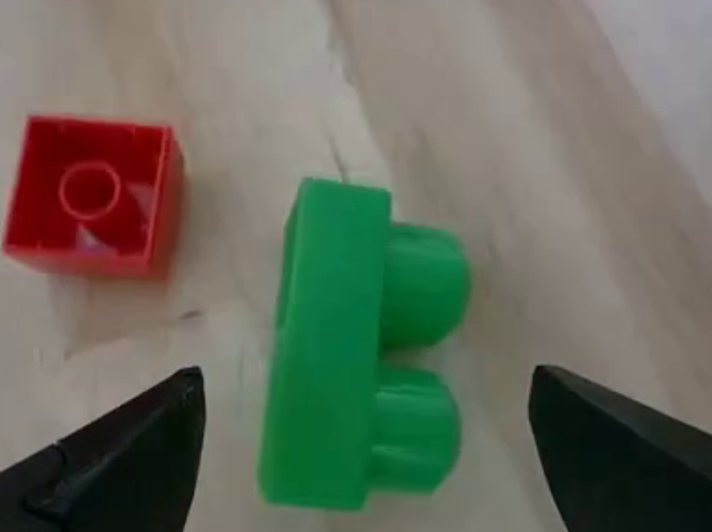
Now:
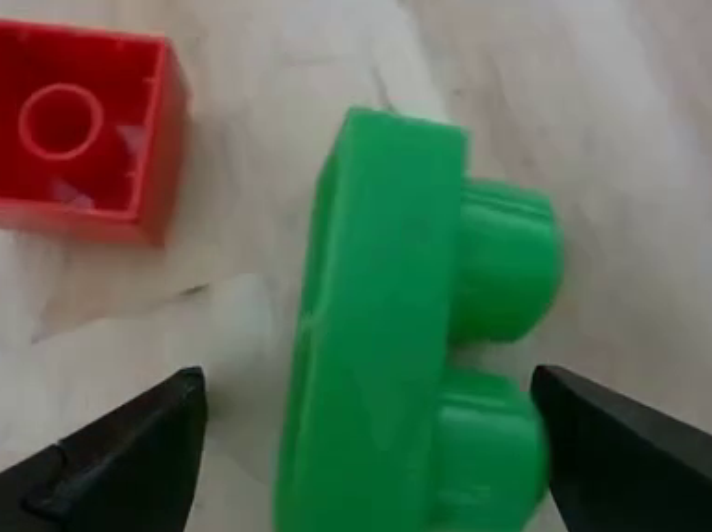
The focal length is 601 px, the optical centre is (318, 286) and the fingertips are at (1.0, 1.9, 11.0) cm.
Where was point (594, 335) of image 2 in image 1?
[505, 339]
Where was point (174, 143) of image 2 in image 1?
[175, 203]
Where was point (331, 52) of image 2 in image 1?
[294, 124]
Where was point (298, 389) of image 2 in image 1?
[274, 382]
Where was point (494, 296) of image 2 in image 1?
[419, 311]
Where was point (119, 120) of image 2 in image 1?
[134, 189]
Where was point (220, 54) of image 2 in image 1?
[208, 129]
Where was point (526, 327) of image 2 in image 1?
[443, 334]
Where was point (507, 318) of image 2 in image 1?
[430, 327]
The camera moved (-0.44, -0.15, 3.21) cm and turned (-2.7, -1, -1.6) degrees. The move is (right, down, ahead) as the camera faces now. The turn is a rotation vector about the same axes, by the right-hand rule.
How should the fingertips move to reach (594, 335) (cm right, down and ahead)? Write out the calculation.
Match in image 1: (505, 339)
Lens distortion: small
With the camera's turn undone = (505, 339) rotated by (2.7, 1, 1.6) degrees = (515, 316)
Disparity in x = 515 − 594 = -79 px
Pixels from centre = 515 − 318 = 197 px
Depth = (focal length × move right − pixels from centre × move ahead) / disparity = (601 × (-0.44) − 197 × 3.21) / (-79) = (-264.44 − 632.37) / (-79) = -896.81 / (-79) = 11.4 cm
Right of the camera = (x − centre x) × depth / focal length = (594 − 318) × 11.4 / 601 = 5.2 cm
Down from the camera = (y − centre y) × depth / focal length = (335 − 286) × 11.4 / 601 = 0.9 cm
From the fingertips = (right, down, depth) − fingertips = (5.2, 0.9, 11.4) − (1.0, 1.9, 11.0) = (4.2, -1.0, 0.4) cm
Would closing now pinch that exact spot? maybe
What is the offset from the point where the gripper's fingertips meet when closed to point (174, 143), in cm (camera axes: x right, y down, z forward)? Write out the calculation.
Match in image 1: (175, 203)
Lens distortion: small
With the camera's turn undone = (175, 203) rotated by (2.7, 1, 1.6) degrees = (188, 170)
Disparity in y = 170 − 143 = 27 px
Pixels from centre = 170 − 286 = -116 px
Depth = (focal length × move down − pixels from centre × move ahead) / disparity = (601 × (-0.15) − (-116) × 3.21) / 27 = (-90.15 − (-372.36)) / 27 = 282.21 / 27 = 10.5 cm
Right of the camera = (x − centre x) × depth / focal length = (174 − 318) × 10.5 / 601 = -2.5 cm
Down from the camera = (y − centre y) × depth / focal length = (143 − 286) × 10.5 / 601 = -2.5 cm
From the fingertips = (right, down, depth) − fingertips = (-2.5, -2.5, 10.5) − (1.0, 1.9, 11.0) = (-3.5, -4.4, -0.5) cm
Would closing now pinch that exact spot? no
